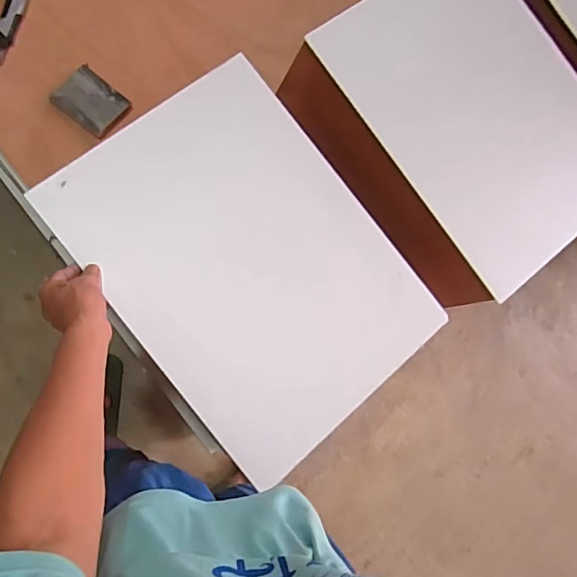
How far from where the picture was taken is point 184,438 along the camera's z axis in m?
1.15

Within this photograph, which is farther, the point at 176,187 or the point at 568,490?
the point at 568,490

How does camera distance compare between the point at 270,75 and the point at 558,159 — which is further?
the point at 270,75

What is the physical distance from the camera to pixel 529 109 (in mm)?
858

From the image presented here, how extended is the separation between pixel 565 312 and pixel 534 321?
0.339ft

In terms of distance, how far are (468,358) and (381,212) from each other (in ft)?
2.81

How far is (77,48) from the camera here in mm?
838

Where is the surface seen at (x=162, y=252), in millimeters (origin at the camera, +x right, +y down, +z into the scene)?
(-161, -46, 627)

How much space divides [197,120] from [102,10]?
0.40 m

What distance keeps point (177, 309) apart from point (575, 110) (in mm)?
722

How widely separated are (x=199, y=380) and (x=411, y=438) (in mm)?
988

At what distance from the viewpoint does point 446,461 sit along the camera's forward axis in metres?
1.48

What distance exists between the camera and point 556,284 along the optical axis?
5.460 feet

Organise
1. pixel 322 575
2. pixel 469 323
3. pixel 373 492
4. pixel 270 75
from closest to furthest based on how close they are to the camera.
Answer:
pixel 322 575, pixel 270 75, pixel 373 492, pixel 469 323

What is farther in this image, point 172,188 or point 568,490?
point 568,490

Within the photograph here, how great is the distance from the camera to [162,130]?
645 mm

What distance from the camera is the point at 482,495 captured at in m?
1.48

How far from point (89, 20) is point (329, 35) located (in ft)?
1.41

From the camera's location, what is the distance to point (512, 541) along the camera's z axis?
4.876 feet

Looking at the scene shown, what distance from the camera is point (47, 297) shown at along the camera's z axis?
21.26 inches

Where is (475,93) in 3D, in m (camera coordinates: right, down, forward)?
(0.288, -0.307, 0.835)

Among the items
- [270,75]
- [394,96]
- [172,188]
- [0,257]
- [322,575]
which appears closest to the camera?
[322,575]

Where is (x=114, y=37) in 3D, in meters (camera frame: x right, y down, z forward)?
(-0.311, -0.445, 0.872)
